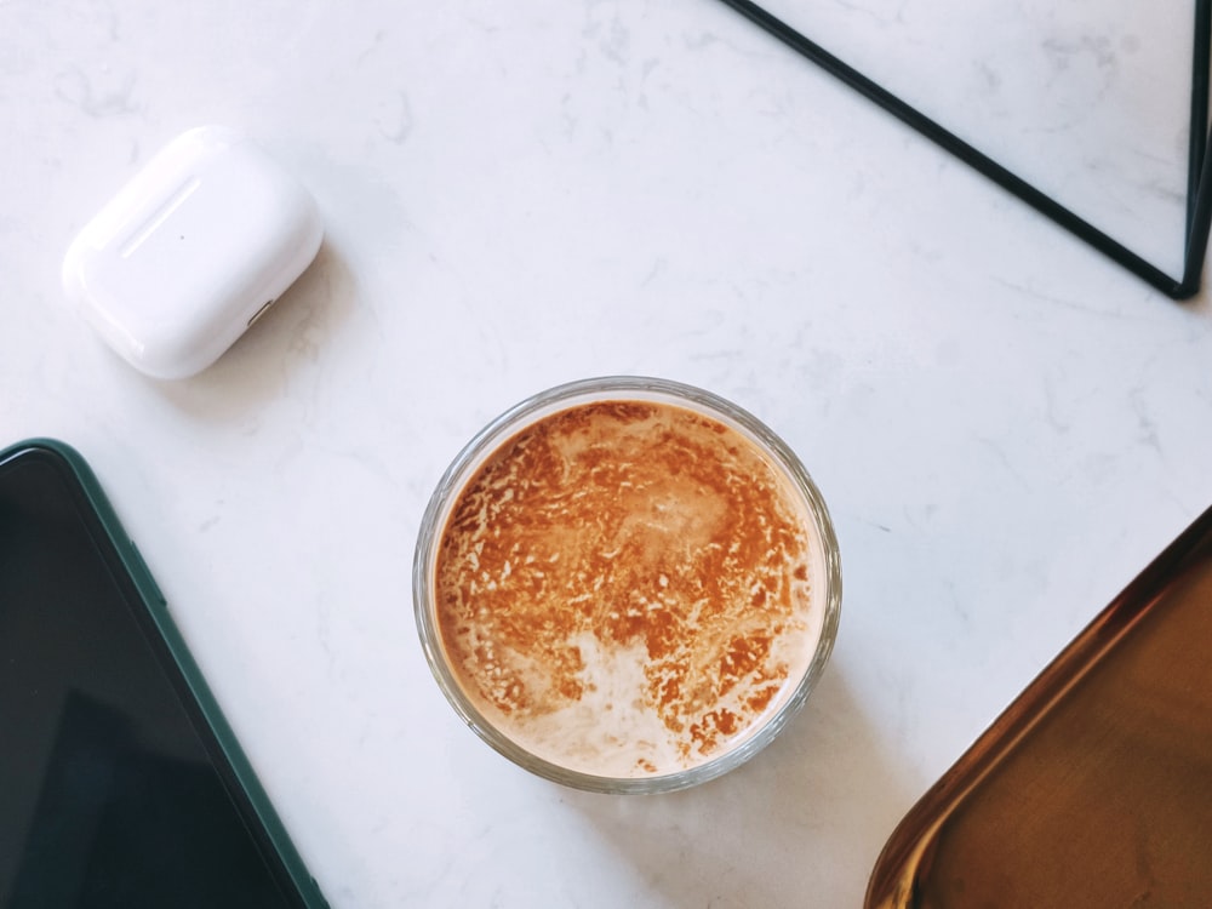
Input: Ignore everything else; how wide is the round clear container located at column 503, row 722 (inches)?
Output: My estimate is 3 in.
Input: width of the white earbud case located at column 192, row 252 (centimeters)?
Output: My estimate is 5 cm.
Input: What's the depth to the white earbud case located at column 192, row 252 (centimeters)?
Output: Looks like 32 cm.
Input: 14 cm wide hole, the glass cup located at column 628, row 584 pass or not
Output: Yes
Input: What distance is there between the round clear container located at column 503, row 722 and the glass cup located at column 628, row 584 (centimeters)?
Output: ~4 cm
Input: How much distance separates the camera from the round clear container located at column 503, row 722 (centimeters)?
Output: Roughly 31 cm.
